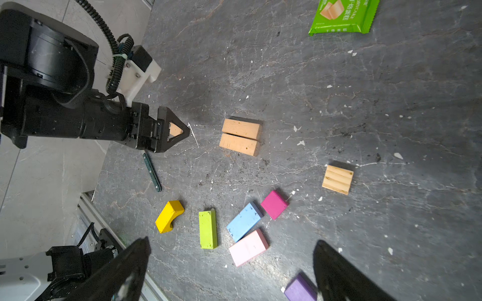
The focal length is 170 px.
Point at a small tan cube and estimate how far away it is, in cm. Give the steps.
Pixel: (337, 181)
Edge pixels: (334, 190), (341, 168)
Size in the image = √((341 − 334)² + (190 − 168)²) = 23 px
Actual size ≈ 2.9 cm
Depth = focal length × actual size ÷ size in the image = 170 × 2.9 ÷ 23 = 21.4 cm
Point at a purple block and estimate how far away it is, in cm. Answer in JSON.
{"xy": [302, 291], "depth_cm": 21.8}
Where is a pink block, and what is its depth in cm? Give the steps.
Pixel: (251, 246)
Edge pixels: (232, 257), (264, 237)
Size in the image = √((264 − 232)² + (257 − 237)²) = 38 px
Actual size ≈ 6.3 cm
Depth = focal length × actual size ÷ size in the image = 170 × 6.3 ÷ 38 = 28.2 cm
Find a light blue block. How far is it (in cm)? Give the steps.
Pixel: (250, 215)
Edge pixels: (231, 234), (257, 208)
Size in the image = √((257 − 231)² + (234 − 208)²) = 37 px
Actual size ≈ 6.3 cm
Depth = focal length × actual size ÷ size in the image = 170 × 6.3 ÷ 37 = 28.9 cm
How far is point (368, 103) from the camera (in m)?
0.227
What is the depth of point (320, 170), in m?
0.243
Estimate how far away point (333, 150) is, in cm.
23.9
